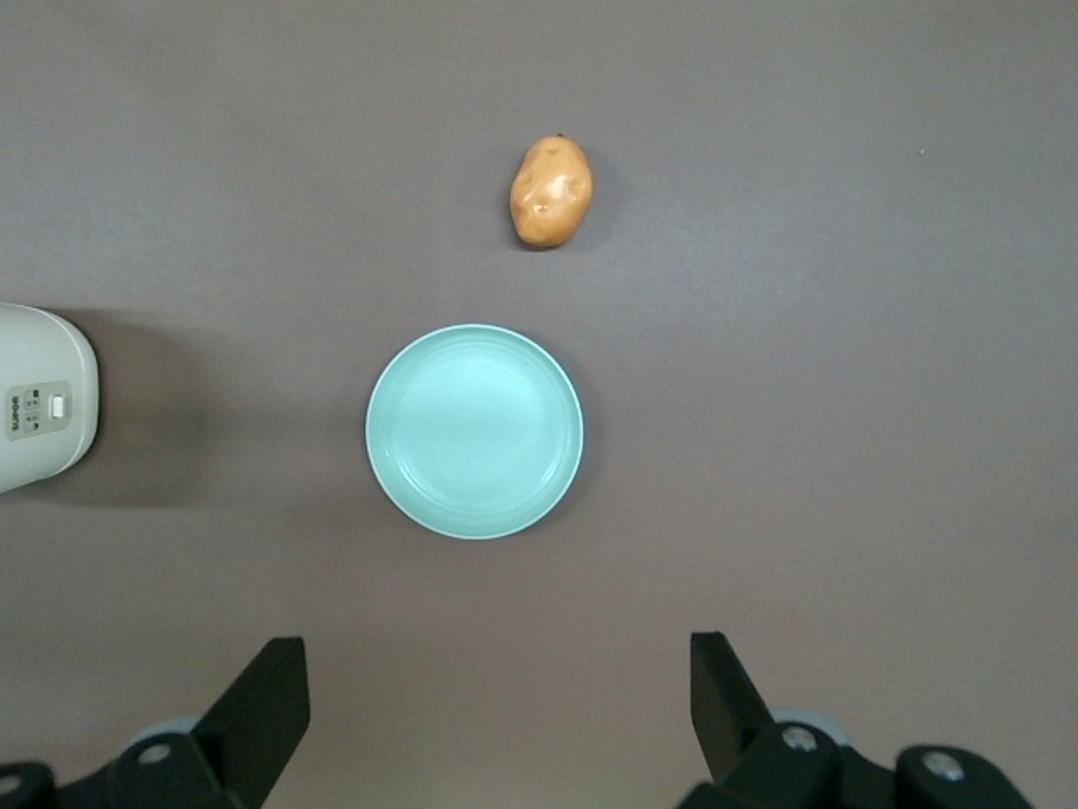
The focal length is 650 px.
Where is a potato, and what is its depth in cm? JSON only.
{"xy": [551, 191], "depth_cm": 53.5}
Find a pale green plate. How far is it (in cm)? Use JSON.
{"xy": [475, 432], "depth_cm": 60.6}
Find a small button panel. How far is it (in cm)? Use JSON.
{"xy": [37, 410], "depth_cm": 52.5}
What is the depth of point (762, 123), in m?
0.578
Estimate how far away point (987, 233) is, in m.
0.587
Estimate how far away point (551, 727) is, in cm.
65.2
